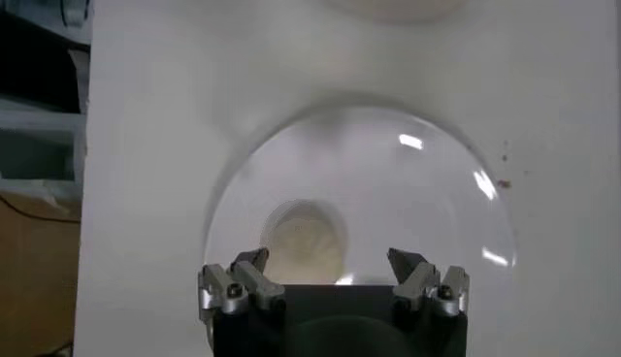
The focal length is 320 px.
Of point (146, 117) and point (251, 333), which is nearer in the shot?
point (251, 333)

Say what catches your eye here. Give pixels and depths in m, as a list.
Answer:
- plate (388, 194): 0.338 m
- bun (306, 247): 0.324 m

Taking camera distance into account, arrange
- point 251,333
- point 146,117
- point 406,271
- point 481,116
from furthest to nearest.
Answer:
point 481,116
point 146,117
point 406,271
point 251,333

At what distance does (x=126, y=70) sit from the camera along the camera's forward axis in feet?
1.04

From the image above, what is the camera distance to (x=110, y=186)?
0.31 meters

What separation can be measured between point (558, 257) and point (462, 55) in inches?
10.05

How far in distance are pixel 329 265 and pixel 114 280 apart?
21.2 centimetres

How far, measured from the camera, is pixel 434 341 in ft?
0.43

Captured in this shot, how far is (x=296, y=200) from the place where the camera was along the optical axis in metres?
0.32

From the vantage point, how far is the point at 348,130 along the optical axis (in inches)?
12.70

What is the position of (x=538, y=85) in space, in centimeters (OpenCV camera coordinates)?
(25.9, -10.9, 36.5)

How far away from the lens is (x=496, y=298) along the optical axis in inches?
13.57

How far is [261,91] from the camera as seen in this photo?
1.085 ft

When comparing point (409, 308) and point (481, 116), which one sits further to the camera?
point (481, 116)

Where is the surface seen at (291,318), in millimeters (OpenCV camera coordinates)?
(-10, 61, 140)

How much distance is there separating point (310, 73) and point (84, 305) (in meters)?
0.32

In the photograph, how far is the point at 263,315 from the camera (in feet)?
0.47

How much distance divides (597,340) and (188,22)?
57.2cm
